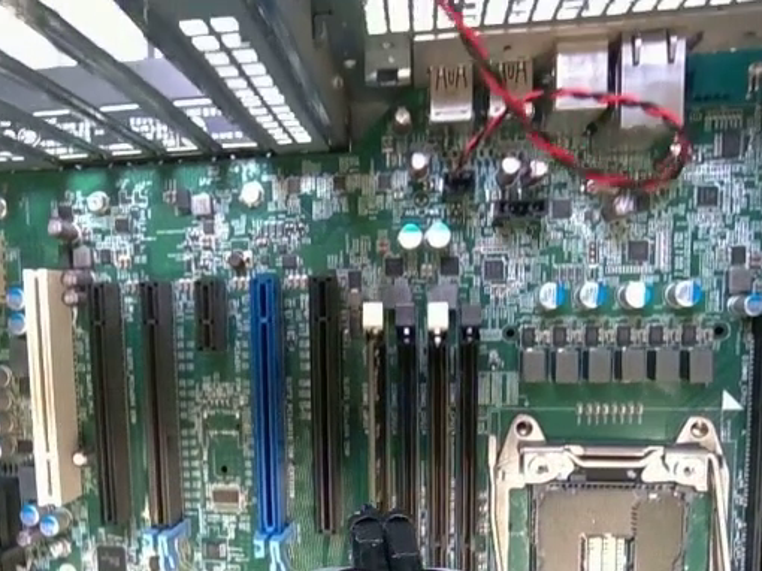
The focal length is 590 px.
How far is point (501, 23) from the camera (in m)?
0.155
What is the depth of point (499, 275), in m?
0.196
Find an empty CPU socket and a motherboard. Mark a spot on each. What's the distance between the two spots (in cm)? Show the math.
Empty CPU socket: at (611, 538), depth ≈ 19.8 cm
Motherboard: at (230, 419), depth ≈ 21.6 cm
Difference in the image plane ≈ 13.8 cm
Depth difference = 21.6 - 19.8 = 1.8 cm
Total distance = √(difference in the image plane² + depth difference²) = √(13.8² + 1.8²) = 13.9 cm
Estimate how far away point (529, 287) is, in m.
0.196
